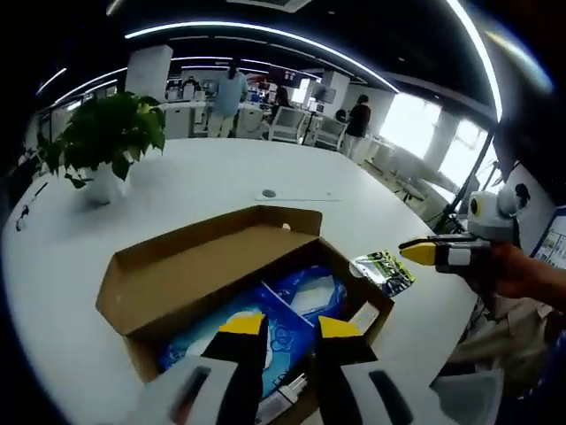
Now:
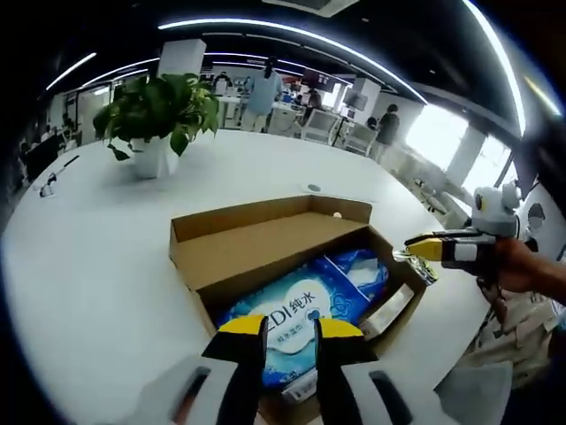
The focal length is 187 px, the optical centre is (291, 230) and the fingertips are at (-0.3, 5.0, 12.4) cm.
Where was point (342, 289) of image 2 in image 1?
[284, 320]
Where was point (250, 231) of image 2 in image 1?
[193, 255]
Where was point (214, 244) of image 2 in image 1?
[151, 278]
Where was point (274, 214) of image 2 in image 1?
[220, 232]
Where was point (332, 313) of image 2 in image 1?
[272, 348]
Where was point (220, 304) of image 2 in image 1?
[159, 341]
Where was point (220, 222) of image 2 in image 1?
[160, 251]
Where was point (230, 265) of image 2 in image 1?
[163, 301]
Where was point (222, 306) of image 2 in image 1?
[162, 343]
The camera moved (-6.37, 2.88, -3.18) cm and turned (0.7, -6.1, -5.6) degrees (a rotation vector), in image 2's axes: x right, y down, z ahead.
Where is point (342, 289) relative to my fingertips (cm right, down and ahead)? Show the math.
Same point in image 1: (284, 320)
Lens distortion: too large to triangulate
Estimated depth: about 23.4 cm
Right of the camera: about 6.9 cm
Down from the camera: about 7.9 cm
Offset = (right, down, depth) - fingertips = (6.9, 7.9, 23.4) - (-0.3, 5.0, 12.4) = (7.2, 2.9, 11.0) cm
Is that point where the fingertips would close? no
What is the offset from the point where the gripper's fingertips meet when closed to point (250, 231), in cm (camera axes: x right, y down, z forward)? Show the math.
Same point in image 1: (193, 255)
Lens distortion: too large to triangulate
Estimated depth: about 30.0 cm
Right of the camera = (x - centre x) * depth / focal length = (250 - 291) * 30.0 / 187 = -6.6 cm
Down from the camera = (y - centre y) * depth / focal length = (231 - 230) * 30.0 / 187 = 0.2 cm
Offset = (right, down, depth) - fingertips = (-6.6, 0.2, 30.0) - (-0.3, 5.0, 12.4) = (-6.3, -4.8, 17.6) cm
Is that point where the fingertips would close? no
